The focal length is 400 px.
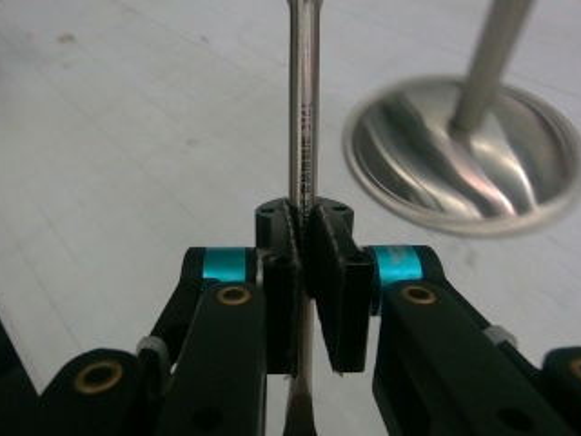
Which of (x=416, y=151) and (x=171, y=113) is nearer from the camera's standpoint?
(x=416, y=151)

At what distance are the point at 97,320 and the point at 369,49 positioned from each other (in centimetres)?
29.7

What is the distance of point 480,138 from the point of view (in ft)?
0.85

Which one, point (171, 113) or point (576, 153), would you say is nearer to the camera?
point (576, 153)

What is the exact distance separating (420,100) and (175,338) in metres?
0.27

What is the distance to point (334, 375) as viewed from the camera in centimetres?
18.8

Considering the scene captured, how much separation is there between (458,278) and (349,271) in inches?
6.22

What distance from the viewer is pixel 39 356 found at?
0.20 metres

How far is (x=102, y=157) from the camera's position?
0.938 ft

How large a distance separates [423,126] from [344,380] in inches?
6.87

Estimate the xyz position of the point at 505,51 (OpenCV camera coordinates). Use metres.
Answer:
(0.109, -0.085, 0.209)

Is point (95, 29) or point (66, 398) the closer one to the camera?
point (66, 398)

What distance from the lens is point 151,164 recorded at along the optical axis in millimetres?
278

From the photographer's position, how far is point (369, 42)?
350 millimetres

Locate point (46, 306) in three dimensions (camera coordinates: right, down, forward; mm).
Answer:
(-141, 51, 216)

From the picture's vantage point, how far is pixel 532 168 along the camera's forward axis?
0.25 m

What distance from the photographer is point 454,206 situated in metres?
0.24
